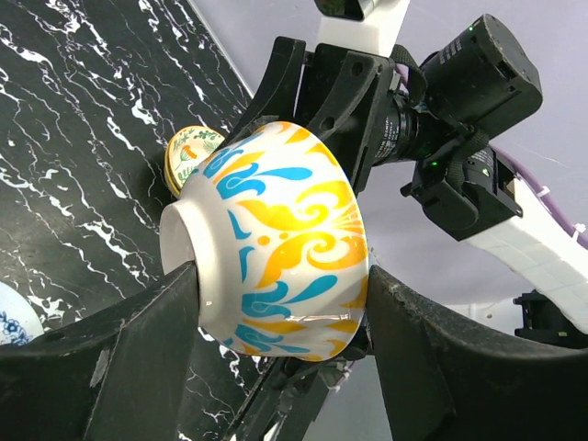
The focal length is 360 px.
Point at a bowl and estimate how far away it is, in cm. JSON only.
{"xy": [266, 218], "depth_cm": 13.2}
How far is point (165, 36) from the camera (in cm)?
59.0
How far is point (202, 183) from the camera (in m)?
0.149
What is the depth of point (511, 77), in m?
0.217
